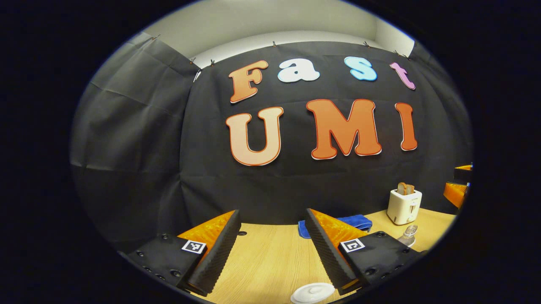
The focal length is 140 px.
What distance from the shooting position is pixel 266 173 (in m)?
0.642

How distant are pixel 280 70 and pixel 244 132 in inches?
18.36

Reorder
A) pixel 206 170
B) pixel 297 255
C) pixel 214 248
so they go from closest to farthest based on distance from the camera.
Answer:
pixel 214 248, pixel 297 255, pixel 206 170

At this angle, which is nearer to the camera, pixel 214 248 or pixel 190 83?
pixel 214 248

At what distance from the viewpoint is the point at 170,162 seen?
1.889 ft

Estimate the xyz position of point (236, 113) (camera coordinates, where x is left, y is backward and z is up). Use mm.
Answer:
(188, -681, 253)

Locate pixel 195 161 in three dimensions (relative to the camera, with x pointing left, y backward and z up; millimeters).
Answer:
(416, -668, -38)

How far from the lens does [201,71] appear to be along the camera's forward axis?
0.736 m

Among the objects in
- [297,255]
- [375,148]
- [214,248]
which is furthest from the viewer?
[375,148]

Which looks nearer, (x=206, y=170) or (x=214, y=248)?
(x=214, y=248)

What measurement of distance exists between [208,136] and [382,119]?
93.2 cm

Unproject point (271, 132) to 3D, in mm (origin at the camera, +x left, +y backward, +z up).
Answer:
(-1, -639, 121)

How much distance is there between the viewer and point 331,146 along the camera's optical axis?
0.569m

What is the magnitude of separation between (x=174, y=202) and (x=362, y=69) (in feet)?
4.504

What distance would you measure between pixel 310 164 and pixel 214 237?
56.0cm

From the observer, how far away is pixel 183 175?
656mm

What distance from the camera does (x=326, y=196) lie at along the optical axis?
582 millimetres

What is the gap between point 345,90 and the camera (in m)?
0.540

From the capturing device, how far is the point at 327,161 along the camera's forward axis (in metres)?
0.577

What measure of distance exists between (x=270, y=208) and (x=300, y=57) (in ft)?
3.294

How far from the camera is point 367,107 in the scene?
1.653ft

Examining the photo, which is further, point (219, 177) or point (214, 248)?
point (219, 177)

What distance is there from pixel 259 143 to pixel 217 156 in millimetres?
242
